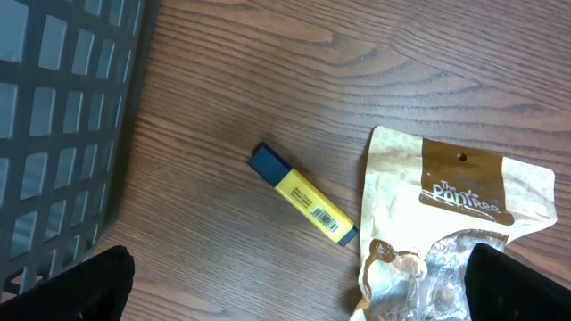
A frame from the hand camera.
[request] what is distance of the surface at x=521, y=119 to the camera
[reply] About 244 millimeters
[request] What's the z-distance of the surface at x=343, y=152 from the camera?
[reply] About 261 millimeters
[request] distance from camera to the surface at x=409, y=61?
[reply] About 246 millimeters
